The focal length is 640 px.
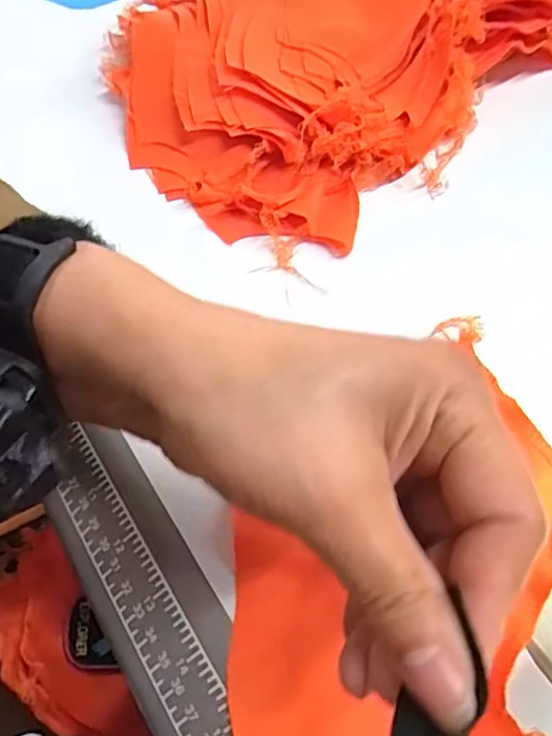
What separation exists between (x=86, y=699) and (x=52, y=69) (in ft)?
1.327

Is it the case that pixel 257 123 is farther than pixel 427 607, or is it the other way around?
pixel 257 123

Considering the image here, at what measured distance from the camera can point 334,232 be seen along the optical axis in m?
0.327

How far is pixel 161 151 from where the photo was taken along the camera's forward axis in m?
0.361

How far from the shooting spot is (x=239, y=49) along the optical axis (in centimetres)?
36.1

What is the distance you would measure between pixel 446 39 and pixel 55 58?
26.4cm

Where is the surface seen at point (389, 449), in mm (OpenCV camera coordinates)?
(29, 21, 163)

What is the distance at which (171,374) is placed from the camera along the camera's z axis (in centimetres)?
16.5

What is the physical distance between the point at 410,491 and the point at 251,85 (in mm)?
258

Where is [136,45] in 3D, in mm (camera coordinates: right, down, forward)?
(-82, -190, 373)

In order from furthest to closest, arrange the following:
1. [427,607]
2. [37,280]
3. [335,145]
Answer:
[335,145] → [37,280] → [427,607]

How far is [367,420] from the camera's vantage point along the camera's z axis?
159 mm

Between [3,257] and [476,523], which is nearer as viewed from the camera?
[476,523]

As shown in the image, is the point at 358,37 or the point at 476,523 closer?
the point at 476,523

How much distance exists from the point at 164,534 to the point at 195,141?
0.727ft

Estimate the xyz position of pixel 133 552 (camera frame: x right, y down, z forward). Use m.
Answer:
(-0.056, 0.072, 0.247)

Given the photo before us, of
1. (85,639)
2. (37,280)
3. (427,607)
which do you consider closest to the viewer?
(427,607)

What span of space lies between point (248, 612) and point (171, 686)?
0.038 m

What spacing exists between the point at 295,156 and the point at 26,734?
0.321 m

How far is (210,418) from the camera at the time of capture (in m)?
0.157

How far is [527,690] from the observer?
217 mm

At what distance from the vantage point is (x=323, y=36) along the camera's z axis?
1.242 feet

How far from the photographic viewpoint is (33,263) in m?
0.188
